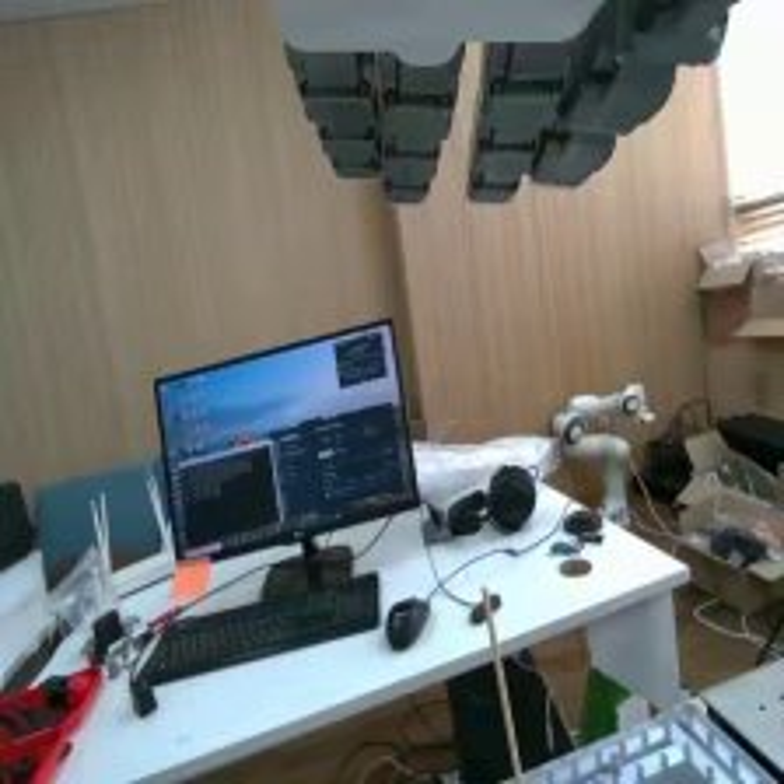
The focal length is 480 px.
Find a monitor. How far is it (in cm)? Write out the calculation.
Location: (292, 439)
Opposite edges: (167, 473), (404, 414)
Size in the image = sqrt((404 - 167)^2 + (473 - 414)^2) = 244 px
Physical size: about 54.1 cm
Depth = focal length * physical size / size in the image = 480 * 54.1 / 244 = 106.4 cm
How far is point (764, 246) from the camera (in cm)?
298.2
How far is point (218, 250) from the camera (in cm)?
266.7
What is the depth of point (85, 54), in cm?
248.1
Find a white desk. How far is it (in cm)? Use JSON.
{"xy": [533, 586], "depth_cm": 87.3}
